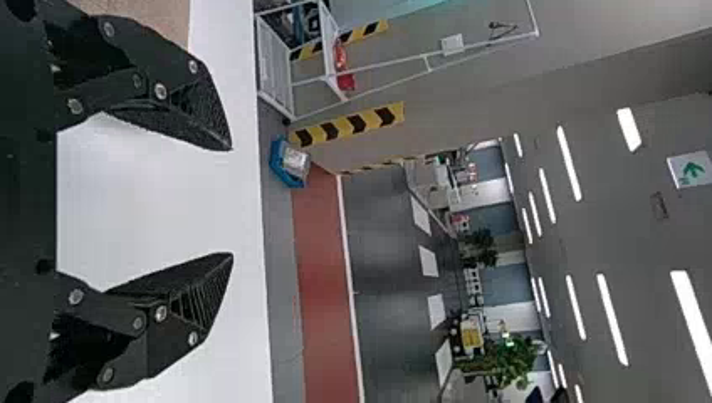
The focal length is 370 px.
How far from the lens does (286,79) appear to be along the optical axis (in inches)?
96.03

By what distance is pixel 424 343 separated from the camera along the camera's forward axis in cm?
560.3

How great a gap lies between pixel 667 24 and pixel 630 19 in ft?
0.528

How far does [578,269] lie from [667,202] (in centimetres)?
415.4

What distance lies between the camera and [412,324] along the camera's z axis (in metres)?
5.097

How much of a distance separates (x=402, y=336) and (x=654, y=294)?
9.088ft

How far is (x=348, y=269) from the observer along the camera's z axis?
3118 millimetres

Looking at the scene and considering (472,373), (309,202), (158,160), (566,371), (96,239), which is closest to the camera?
(96,239)

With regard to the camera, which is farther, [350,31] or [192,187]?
[350,31]

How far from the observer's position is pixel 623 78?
6.918 feet

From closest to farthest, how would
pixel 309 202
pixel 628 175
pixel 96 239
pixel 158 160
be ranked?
pixel 96 239
pixel 158 160
pixel 309 202
pixel 628 175

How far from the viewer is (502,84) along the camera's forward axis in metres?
2.055

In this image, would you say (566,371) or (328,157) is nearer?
(328,157)

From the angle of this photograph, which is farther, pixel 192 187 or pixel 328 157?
pixel 328 157

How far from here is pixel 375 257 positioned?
3977 mm

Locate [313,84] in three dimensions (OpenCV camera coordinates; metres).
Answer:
(-0.325, -0.774, 2.448)

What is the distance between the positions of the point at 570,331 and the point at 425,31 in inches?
351.61

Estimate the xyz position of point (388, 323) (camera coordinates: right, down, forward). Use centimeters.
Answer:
(29.9, 135.6, 400.4)

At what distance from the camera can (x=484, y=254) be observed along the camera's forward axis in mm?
14899

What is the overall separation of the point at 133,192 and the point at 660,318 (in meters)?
4.979

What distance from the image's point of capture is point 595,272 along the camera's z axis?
584.8 centimetres

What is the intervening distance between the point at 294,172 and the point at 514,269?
1435.7cm

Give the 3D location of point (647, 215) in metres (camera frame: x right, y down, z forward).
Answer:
(2.874, 0.159, 3.632)
